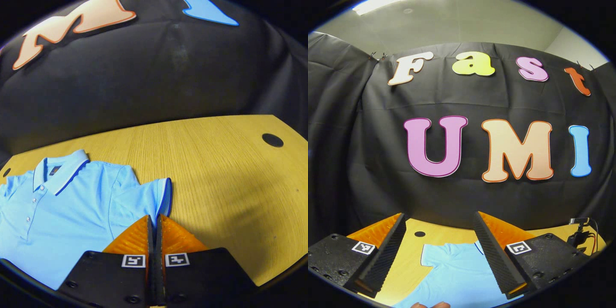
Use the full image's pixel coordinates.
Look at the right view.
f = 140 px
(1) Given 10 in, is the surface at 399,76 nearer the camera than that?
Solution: no
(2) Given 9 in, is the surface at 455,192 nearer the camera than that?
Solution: no
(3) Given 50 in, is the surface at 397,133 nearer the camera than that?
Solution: yes
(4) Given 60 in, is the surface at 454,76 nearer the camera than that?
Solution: yes
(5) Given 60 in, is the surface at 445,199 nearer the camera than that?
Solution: yes
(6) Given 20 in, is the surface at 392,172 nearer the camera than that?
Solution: no
